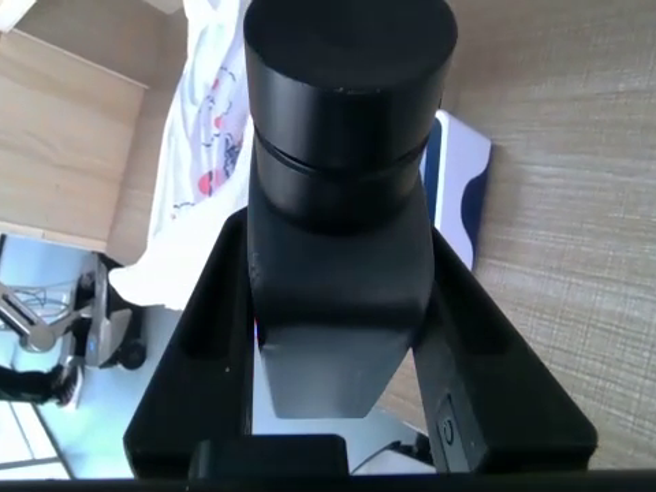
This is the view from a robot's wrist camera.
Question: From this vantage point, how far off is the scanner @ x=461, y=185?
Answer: 12.1in

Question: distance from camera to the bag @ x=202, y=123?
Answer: 19.7in

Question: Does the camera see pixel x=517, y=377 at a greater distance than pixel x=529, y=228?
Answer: No

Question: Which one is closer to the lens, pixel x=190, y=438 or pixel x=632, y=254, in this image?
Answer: Pixel x=190, y=438

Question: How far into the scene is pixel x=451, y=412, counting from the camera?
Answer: 3.2in

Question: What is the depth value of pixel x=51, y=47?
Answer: 27.6in

